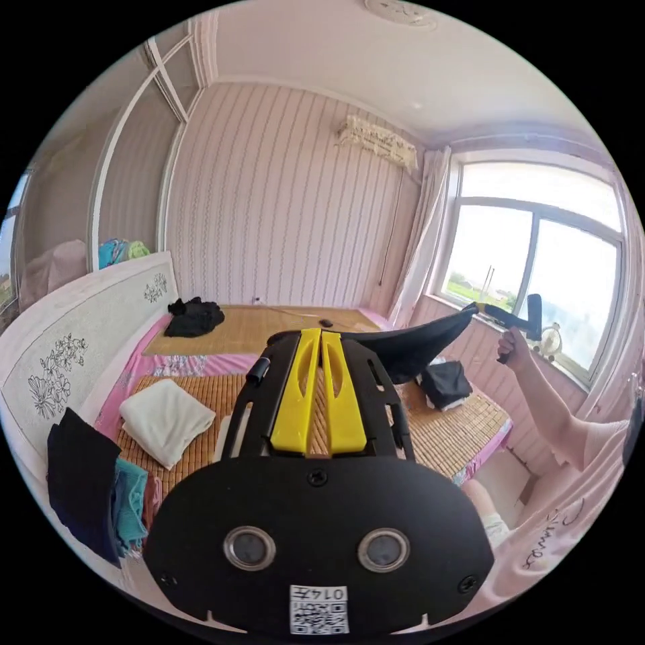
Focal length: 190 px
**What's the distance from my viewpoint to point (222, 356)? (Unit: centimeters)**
114.4 cm

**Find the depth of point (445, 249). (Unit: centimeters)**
233.7 cm

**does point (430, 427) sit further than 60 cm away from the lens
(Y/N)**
Y

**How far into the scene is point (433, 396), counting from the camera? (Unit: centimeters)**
99.8 cm

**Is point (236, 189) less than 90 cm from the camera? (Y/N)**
N

